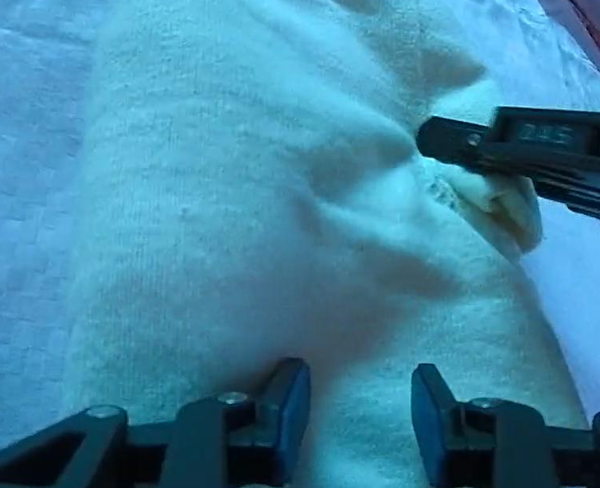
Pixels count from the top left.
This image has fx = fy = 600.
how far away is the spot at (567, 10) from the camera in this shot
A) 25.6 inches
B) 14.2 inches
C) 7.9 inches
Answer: A)
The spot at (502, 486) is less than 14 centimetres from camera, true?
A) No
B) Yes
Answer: B)
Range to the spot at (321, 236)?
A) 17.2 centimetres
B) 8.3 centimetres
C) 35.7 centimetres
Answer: A)
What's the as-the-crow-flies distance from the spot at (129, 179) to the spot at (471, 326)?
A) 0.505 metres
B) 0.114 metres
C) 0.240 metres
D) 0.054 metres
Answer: B)
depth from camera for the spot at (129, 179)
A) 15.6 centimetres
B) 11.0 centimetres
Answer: A)
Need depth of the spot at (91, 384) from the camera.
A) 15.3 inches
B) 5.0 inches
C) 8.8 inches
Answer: B)
